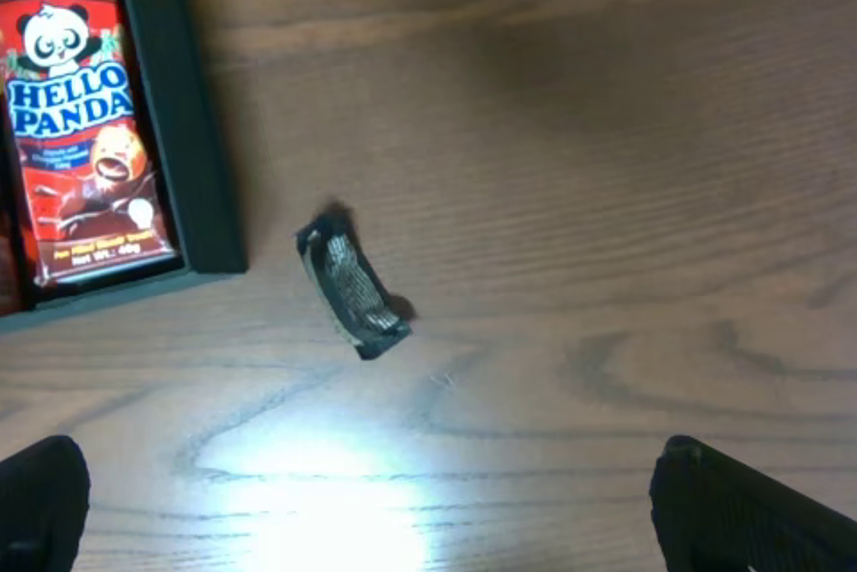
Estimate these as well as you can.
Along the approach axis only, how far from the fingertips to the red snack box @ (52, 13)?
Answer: 20.5cm
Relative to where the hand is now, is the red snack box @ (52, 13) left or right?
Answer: left
